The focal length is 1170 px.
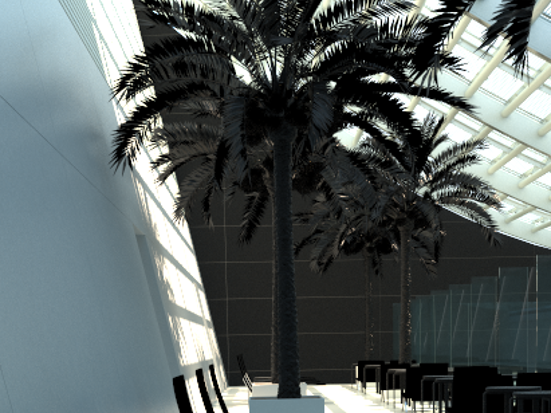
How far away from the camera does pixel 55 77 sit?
42.7 feet

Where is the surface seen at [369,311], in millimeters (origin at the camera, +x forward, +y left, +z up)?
(37333, -2972, -3274)

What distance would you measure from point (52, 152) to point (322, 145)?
25.6 ft

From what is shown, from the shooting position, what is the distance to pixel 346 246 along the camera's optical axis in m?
37.4

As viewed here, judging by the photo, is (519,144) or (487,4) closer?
(487,4)

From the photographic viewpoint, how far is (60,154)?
38.3 feet

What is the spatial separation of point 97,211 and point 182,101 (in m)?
3.57

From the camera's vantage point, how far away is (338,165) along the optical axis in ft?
70.6

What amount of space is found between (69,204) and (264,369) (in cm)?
2951

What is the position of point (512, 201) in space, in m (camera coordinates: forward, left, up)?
(37.50, -7.40, 0.12)

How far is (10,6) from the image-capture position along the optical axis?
10988 millimetres

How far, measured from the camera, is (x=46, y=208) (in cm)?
978

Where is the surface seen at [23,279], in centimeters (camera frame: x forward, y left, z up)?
(790, 168, -48)

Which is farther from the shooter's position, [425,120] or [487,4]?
[425,120]

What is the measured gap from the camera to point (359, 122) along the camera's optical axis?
16.9 m

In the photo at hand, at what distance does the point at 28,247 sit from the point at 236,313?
32.1m

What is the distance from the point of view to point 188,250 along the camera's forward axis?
117 ft

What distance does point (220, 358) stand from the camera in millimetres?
39232

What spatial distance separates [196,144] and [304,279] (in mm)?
20099

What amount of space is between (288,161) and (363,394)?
52.6 feet
